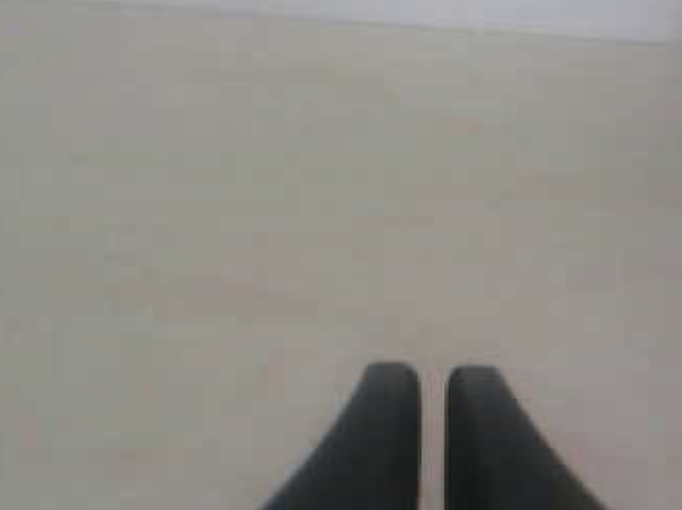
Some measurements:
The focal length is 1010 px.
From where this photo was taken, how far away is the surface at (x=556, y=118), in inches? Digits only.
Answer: 22.6
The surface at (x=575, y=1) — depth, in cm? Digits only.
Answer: 65.3
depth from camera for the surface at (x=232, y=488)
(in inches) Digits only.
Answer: 14.0
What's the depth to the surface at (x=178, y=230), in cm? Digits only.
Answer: 47.8
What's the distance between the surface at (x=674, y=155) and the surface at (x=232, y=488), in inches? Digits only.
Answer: 12.5
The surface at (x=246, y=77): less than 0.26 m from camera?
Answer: no
